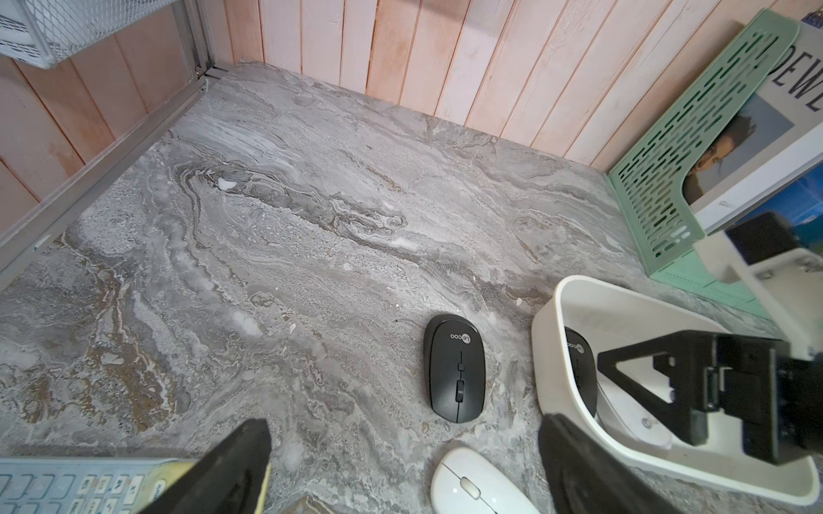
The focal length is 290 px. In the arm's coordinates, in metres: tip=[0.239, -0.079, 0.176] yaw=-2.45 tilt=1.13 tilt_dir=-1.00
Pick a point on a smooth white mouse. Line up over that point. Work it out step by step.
Smooth white mouse: at (470, 488)
Spot straight below the gripper: (352, 465)
Offset right in the image ≈ 0.096 m
Offset up in the image ≈ -0.014 m
Image right, in the arm's axes = (cos(yaw), sin(yaw)) = (cos(-2.45), sin(-2.45)) = (-0.770, -0.638)
Image up, in the arm's axes = (-sin(yaw), cos(yaw)) = (0.638, -0.770)
Move = offset right × image right + offset up × image up = 0.096 × (-0.770, -0.638) + (-0.014) × (0.638, -0.770) = (-0.083, -0.050) m
Goal = tip + move = (0.239, -0.079) + (-0.083, -0.050) = (0.156, -0.129) m
Distance to move = √((-0.083)² + (-0.050)²) = 0.097 m
Lined up to begin with (within 0.02 m)? 0.097 ≥ 0.02, so no
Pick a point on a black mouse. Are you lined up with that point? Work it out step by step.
Black mouse: at (452, 343)
Spot straight below the gripper: (352, 465)
Offset right in the image ≈ 0.083 m
Offset up in the image ≈ 0.089 m
Image right, in the arm's axes = (cos(yaw), sin(yaw)) = (cos(-2.45), sin(-2.45)) = (-0.770, -0.638)
Image up, in the arm's axes = (-sin(yaw), cos(yaw)) = (0.638, -0.770)
Move = offset right × image right + offset up × image up = 0.083 × (-0.770, -0.638) + 0.089 × (0.638, -0.770) = (-0.007, -0.121) m
Goal = tip + move = (0.239, -0.079) + (-0.007, -0.121) = (0.232, -0.200) m
Distance to move = √((-0.007)² + (-0.121)²) = 0.121 m
Lined up (within 0.02 m)? 0.121 ≥ 0.02, so no
